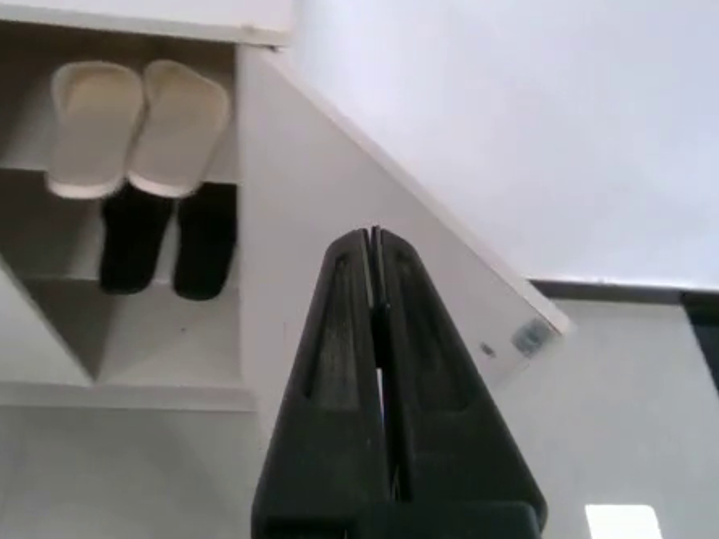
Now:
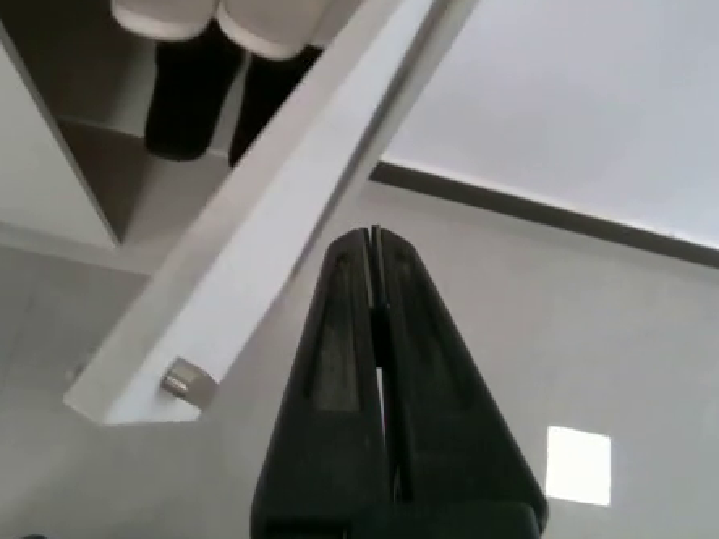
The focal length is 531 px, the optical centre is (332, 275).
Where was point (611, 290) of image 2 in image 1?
[563, 344]
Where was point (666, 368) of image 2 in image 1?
[636, 408]
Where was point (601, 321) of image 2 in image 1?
[561, 375]
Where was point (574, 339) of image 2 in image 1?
[539, 396]
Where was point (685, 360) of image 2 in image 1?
[652, 397]
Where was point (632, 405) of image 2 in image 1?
[612, 451]
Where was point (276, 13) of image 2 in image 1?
[172, 164]
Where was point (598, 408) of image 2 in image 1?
[579, 460]
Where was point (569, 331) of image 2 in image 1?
[532, 389]
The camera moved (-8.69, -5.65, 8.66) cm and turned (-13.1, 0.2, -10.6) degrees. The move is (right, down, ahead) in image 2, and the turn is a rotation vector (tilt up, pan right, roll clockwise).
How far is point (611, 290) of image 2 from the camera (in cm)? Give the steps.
Same point in image 1: (563, 344)
Lens distortion: small
With the camera's turn undone = (563, 344) rotated by (13.1, -0.2, 10.6) degrees = (553, 263)
Shift in x = 553 − 611 = -58 px
Pixels from centre = 553 − 332 = 221 px
Depth = (focal length × move right − pixels from centre × move ahead) / shift = (531 × (-8.69) − 221 × 8.66) / (-58) = (-4614.39 − 1913.86) / (-58) = -6528.25 / (-58) = 112.6 cm
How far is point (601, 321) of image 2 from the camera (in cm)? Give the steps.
Same point in image 1: (561, 375)
Lens distortion: small
With the camera's turn undone = (561, 375) rotated by (13.1, -0.2, 10.6) degrees = (542, 292)
Shift in x = 542 − 601 = -59 px
Pixels from centre = 542 − 332 = 210 px
Depth = (focal length × move right − pixels from centre × move ahead) / shift = (531 × (-8.69) − 210 × 8.66) / (-59) = (-4614.39 − 1818.6) / (-59) = -6432.99 / (-59) = 109.0 cm
